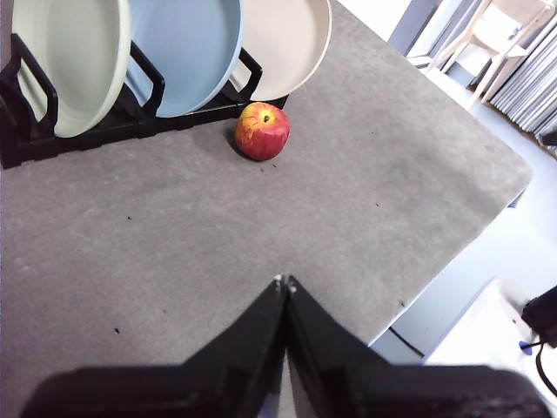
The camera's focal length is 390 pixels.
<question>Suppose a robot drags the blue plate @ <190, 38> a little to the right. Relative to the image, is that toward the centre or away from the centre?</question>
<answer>toward the centre</answer>
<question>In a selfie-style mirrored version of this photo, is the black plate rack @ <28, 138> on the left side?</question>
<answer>no</answer>
